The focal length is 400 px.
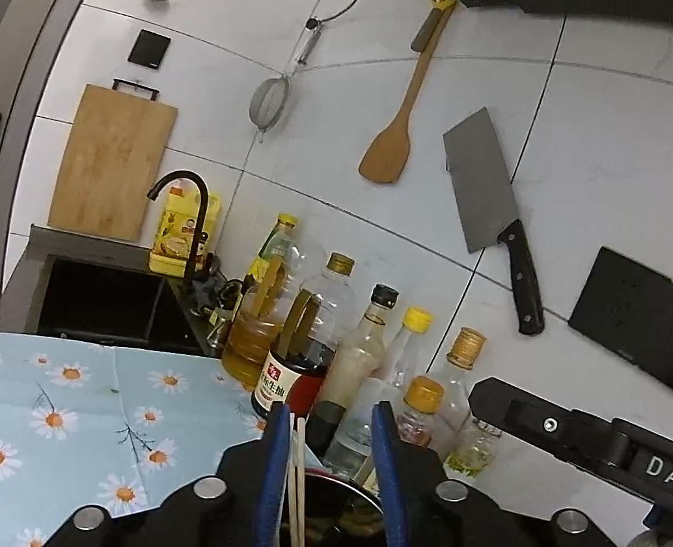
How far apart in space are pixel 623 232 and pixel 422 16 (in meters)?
0.540

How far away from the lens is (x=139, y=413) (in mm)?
449

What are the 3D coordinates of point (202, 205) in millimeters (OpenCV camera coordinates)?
(-313, -164, 899)

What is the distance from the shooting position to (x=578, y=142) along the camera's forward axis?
378mm

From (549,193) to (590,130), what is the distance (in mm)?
92

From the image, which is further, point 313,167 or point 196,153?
point 196,153

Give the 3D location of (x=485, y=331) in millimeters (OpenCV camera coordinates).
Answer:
(170, 64, 434)

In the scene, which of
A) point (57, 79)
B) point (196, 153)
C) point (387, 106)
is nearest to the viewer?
point (387, 106)

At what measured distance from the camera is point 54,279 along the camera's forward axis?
76.3cm

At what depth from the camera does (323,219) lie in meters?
0.726

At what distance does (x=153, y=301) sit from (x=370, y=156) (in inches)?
26.45

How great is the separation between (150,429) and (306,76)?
2.764 feet

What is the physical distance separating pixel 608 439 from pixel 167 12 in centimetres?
112.0

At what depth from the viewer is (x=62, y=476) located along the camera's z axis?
0.292m

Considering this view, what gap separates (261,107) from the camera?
2.991ft

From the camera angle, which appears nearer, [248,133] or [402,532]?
[402,532]

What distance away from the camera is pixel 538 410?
0.135 metres

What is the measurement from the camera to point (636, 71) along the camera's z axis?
0.321 meters

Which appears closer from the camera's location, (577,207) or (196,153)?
(577,207)

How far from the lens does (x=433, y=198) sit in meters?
0.535

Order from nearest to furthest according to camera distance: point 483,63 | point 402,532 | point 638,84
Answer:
point 402,532 < point 638,84 < point 483,63

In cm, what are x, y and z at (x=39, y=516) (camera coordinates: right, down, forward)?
(-26.7, 20.7, 23.5)

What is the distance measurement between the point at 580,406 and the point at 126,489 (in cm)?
46.4
